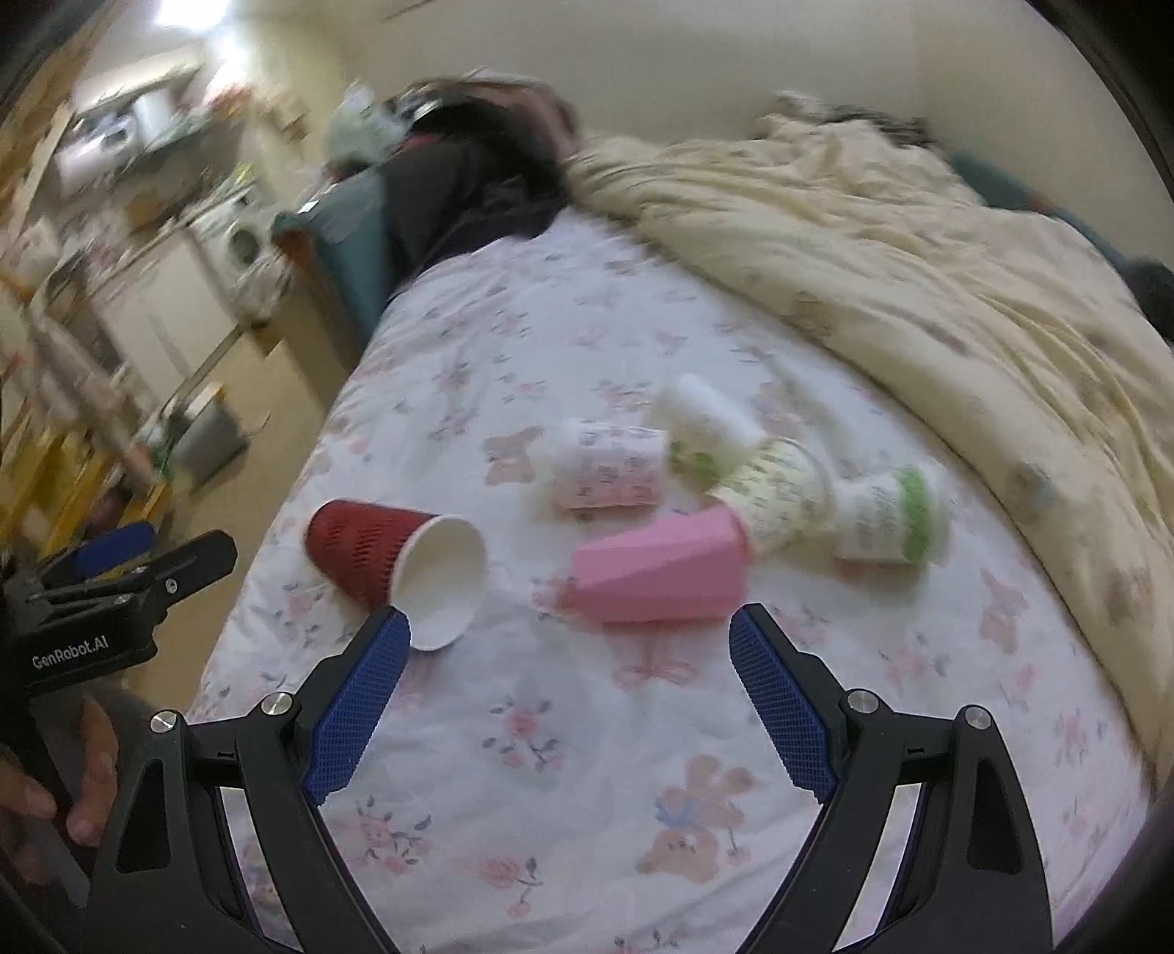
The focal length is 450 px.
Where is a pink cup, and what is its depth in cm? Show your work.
Location: (679, 568)
Edge pixels: (572, 575), (747, 558)
Apparent size = √((747 − 572)² + (575 − 558)²) = 176 px
Physical size ≈ 10.0 cm
Distance from the camera = focal length × physical size / apparent size = 450 × 10.0 / 176 = 25.6 cm
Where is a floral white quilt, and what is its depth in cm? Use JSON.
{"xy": [560, 787], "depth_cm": 21.7}
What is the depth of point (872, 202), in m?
0.566
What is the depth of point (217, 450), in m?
1.223
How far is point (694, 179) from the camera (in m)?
0.597
